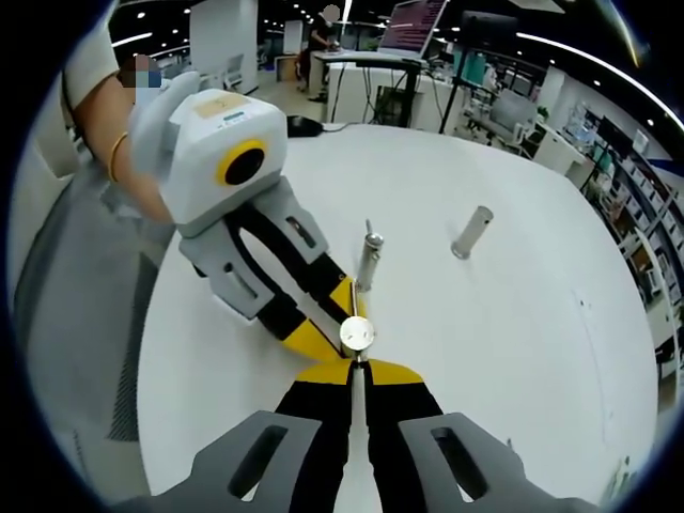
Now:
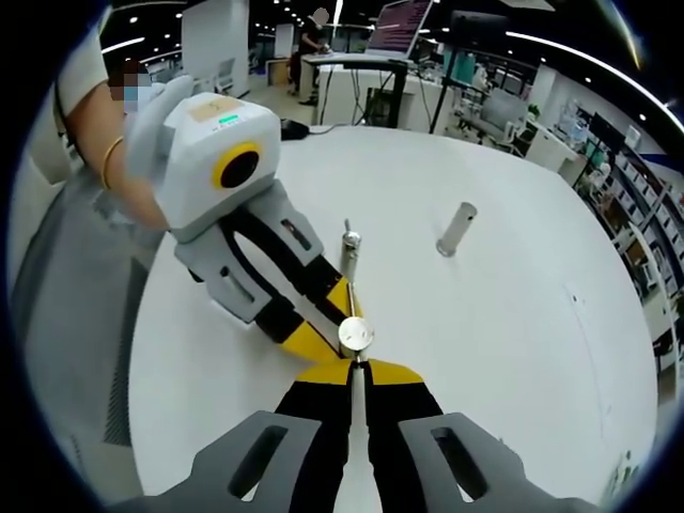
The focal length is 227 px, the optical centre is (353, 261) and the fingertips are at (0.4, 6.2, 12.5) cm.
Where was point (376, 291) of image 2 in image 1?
[392, 292]
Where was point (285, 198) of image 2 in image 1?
[291, 195]
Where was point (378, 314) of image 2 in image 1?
[389, 315]
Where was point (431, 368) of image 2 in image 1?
[435, 368]
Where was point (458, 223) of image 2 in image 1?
[473, 226]
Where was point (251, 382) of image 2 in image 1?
[255, 378]
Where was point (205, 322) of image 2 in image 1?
[211, 319]
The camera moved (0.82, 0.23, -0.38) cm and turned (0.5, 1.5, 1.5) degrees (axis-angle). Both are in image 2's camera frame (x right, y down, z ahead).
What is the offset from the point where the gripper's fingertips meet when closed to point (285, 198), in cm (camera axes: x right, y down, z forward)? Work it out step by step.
Same point in image 1: (291, 195)
Lens distortion: too large to triangulate
Depth ≈ 14.5 cm
Right of the camera ≈ -4.6 cm
Down from the camera ≈ -4.3 cm
Offset = (right, down, depth) - fingertips = (-4.6, -4.3, 14.5) - (0.4, 6.2, 12.5) = (-5.0, -10.5, 2.0) cm
If I closed now, would that point be between the fingertips? no
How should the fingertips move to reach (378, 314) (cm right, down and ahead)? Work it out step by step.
Same point in image 1: (389, 315)
Lens distortion: small
Without the rotation = (389, 315) rotated by (-0.5, -1.5, -1.5) degrees = (384, 316)
Parallax in x = 384 - 378 = 6 px, too small to triangulate
Depth ≈ 19.4 cm
Right of the camera ≈ 2.2 cm
Down from the camera ≈ 4.7 cm
Offset = (right, down, depth) - fingertips = (2.2, 4.7, 19.4) - (0.4, 6.2, 12.5) = (1.8, -1.5, 6.9) cm
If I closed now, would that point be between the fingertips? no
